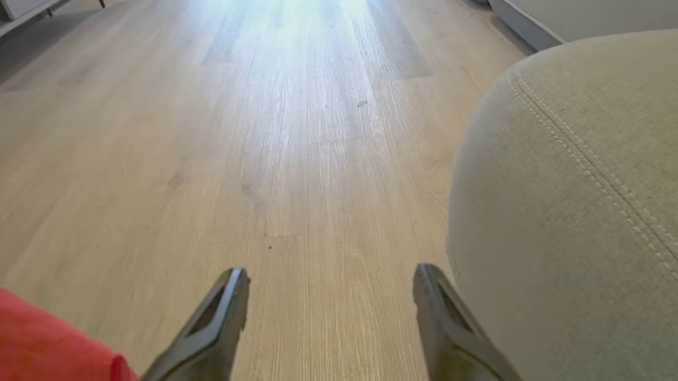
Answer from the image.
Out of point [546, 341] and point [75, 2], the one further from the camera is point [75, 2].
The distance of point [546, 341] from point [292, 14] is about 181.8 centimetres.
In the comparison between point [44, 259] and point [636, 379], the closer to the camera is point [636, 379].
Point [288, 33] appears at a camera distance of 165.6 centimetres.
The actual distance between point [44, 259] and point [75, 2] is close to 250.1 centimetres.
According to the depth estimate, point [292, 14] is 183.7 centimetres from the camera.
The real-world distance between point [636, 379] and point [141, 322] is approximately 62.1 centimetres.
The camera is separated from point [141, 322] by 61.6 centimetres.
